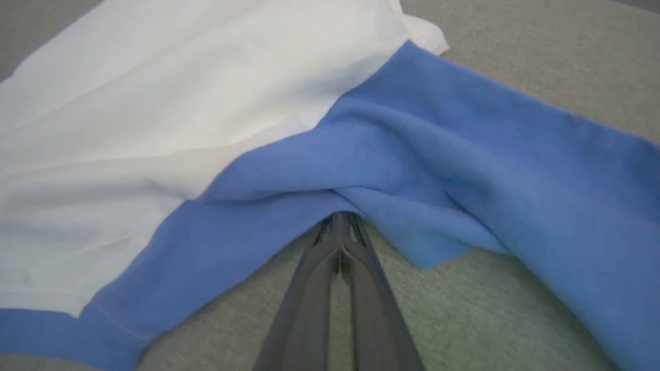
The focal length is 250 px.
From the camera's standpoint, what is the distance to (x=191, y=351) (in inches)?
4.06

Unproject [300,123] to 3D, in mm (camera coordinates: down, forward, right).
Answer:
(-28, 116, -13)

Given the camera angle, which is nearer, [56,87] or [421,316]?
[421,316]

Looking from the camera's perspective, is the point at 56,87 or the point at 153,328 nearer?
the point at 153,328

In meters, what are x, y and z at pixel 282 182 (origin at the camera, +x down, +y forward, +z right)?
(-0.001, 0.098, -0.018)

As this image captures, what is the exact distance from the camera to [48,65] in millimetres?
147

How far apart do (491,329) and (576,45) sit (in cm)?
17.6

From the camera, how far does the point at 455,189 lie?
0.338ft

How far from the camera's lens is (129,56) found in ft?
0.487

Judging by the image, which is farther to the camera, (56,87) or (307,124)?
(56,87)

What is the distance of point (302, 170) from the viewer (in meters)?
0.098

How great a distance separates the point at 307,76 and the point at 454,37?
0.106m

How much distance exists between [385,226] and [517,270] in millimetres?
58

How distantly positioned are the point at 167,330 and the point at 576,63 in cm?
25.5

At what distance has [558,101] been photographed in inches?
5.24

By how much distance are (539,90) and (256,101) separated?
0.495 feet

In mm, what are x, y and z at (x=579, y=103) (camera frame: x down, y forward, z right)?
(-44, 132, 135)

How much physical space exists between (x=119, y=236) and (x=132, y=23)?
0.134 metres

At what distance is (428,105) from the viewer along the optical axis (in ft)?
0.364

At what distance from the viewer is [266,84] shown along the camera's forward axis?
113 mm

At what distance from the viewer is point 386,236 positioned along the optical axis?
10.3 cm
